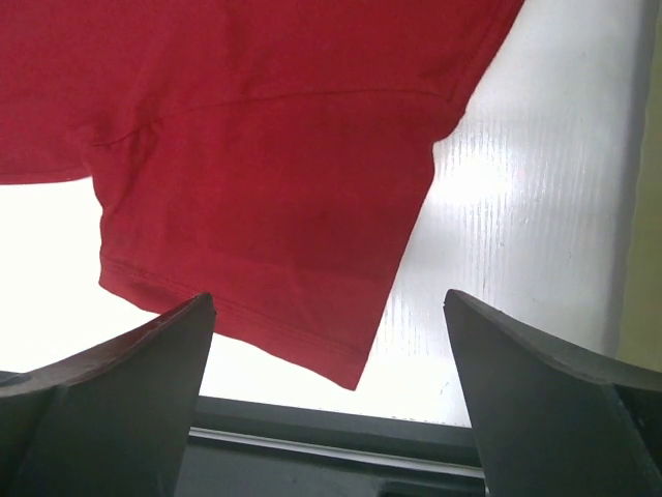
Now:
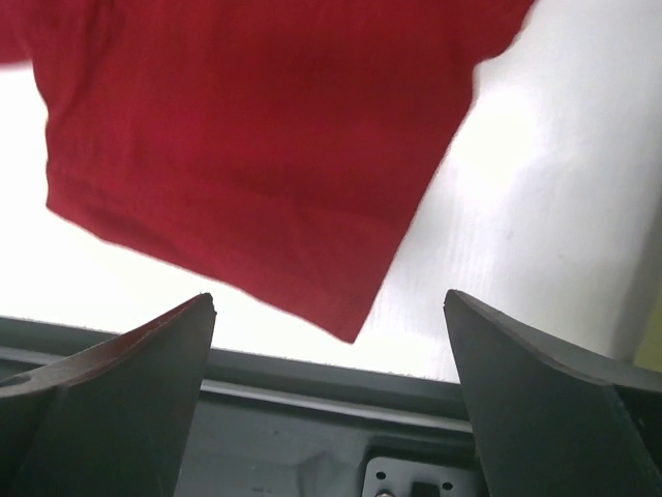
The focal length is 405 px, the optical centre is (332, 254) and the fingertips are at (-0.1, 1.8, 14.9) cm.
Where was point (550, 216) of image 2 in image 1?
[520, 265]
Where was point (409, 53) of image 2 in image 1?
[376, 139]
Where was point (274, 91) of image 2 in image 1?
[273, 179]
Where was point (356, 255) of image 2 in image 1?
[350, 308]
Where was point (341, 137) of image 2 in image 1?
[329, 211]
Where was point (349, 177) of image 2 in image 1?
[338, 243]
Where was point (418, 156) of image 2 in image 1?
[395, 221]
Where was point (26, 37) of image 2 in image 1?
[89, 160]
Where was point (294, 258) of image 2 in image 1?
[297, 315]
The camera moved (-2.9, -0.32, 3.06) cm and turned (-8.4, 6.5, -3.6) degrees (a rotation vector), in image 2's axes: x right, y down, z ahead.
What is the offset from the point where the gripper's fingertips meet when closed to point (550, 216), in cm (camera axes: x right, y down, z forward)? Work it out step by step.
Match in image 1: (520, 265)
Lens distortion: small
Without the rotation = (520, 265) rotated by (8.4, -6.5, 3.6) degrees = (468, 216)
Disparity in x = 468 - 550 = -82 px
Pixels from centre = 468 - 332 = 136 px
Depth = (focal length * move right - pixels from centre * move ahead) / disparity = (405 * (-2.9) - 136 * 3.06) / (-82) = (-1174.5 - 416.16) / (-82) = -1590.66 / (-82) = 19.4 cm
Right of the camera ≈ 10.6 cm
Down from the camera ≈ -1.8 cm
From the fingertips = (right, down, depth) - fingertips = (10.6, -1.8, 19.4) - (-0.1, 1.8, 14.9) = (10.7, -3.6, 4.5) cm
Would closing now pinch that exact spot? no
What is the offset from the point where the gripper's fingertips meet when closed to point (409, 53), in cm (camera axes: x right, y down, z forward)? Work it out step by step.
Match in image 1: (376, 139)
Lens distortion: small
Without the rotation = (376, 139) rotated by (8.4, -6.5, 3.6) degrees = (340, 74)
Disparity in x = 340 - 409 = -69 px
Pixels from centre = 340 - 332 = 8 px
Depth = (focal length * move right - pixels from centre * move ahead) / disparity = (405 * (-2.9) - 8 * 3.06) / (-69) = (-1174.5 - 24.48) / (-69) = -1198.98 / (-69) = 17.4 cm
Right of the camera = (x - centre x) * depth / focal length = (409 - 332) * 17.4 / 405 = 3.3 cm
Down from the camera = (y - centre y) * depth / focal length = (53 - 254) * 17.4 / 405 = -8.6 cm
From the fingertips = (right, down, depth) - fingertips = (3.3, -8.6, 17.4) - (-0.1, 1.8, 14.9) = (3.4, -10.4, 2.5) cm
Would closing now pinch that exact spot? no
